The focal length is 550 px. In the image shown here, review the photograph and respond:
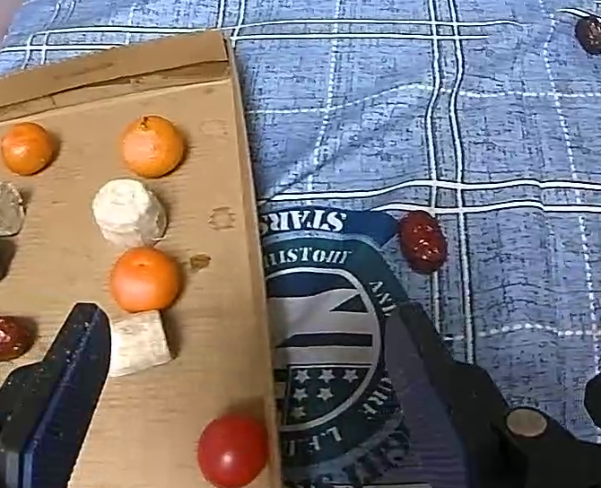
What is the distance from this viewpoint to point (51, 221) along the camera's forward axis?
0.302m

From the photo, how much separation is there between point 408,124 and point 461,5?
127 millimetres

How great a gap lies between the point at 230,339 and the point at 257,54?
204 millimetres

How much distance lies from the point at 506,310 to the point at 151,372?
172 millimetres

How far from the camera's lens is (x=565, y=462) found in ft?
0.232

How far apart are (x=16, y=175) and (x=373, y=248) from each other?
0.754 feet

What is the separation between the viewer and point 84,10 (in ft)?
1.338

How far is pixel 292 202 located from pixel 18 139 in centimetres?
17.4

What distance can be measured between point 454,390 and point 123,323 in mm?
182

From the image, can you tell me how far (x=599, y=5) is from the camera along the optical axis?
12.86 inches

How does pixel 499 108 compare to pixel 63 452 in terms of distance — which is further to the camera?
pixel 499 108

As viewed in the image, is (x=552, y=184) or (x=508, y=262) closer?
(x=508, y=262)

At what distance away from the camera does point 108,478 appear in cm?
22.8

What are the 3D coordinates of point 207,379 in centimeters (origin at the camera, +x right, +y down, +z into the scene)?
(-4.2, 6.4, 25.2)

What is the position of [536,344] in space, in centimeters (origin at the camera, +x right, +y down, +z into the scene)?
(11.2, 5.0, 24.4)

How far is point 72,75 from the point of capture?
33.1 centimetres

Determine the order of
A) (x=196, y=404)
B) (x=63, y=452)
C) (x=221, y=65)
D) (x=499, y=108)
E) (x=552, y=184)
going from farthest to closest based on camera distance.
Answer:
1. (x=221, y=65)
2. (x=499, y=108)
3. (x=552, y=184)
4. (x=196, y=404)
5. (x=63, y=452)

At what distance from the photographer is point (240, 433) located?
0.704 feet

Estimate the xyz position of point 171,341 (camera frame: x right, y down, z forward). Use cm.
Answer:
(-6.2, 4.9, 26.3)

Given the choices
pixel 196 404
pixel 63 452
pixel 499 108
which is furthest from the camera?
pixel 499 108

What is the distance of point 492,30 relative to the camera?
0.347 m

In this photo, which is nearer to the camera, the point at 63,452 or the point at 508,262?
the point at 63,452

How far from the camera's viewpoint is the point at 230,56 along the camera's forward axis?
31.4 centimetres
